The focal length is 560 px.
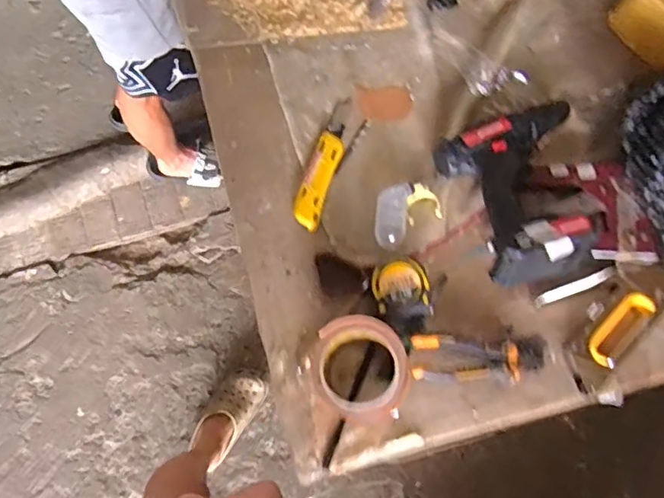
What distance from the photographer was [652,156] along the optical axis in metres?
0.661

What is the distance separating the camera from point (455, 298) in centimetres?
69.4

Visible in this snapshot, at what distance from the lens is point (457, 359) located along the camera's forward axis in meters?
0.654

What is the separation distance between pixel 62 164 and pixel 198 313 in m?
0.580

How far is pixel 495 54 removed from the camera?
2.563 ft

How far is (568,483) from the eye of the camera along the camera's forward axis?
1402 mm

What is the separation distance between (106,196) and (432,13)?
103.6 centimetres

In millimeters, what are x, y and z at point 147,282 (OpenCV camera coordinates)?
(-485, 89, 1450)

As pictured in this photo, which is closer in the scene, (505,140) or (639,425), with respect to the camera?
(505,140)

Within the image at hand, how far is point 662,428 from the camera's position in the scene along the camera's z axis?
1.393 m

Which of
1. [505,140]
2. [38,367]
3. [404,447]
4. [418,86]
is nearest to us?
[404,447]

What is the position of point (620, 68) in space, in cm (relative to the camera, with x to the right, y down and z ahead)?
(39.6, -24.8, 80.5)

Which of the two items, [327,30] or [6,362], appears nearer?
[327,30]

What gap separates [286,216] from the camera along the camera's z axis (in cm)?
69.9

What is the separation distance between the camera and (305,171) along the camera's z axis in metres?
0.720

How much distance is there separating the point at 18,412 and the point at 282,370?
1001mm

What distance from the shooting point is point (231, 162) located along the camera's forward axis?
0.720 meters

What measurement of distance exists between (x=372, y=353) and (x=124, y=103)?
2.794ft

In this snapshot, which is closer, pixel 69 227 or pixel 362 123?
pixel 362 123

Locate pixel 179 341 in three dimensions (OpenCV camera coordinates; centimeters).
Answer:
(-38.9, 23.5, 141.1)

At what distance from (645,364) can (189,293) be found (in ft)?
3.501

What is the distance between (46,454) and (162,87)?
2.977 feet

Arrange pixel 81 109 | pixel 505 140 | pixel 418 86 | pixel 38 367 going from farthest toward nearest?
pixel 81 109 → pixel 38 367 → pixel 418 86 → pixel 505 140
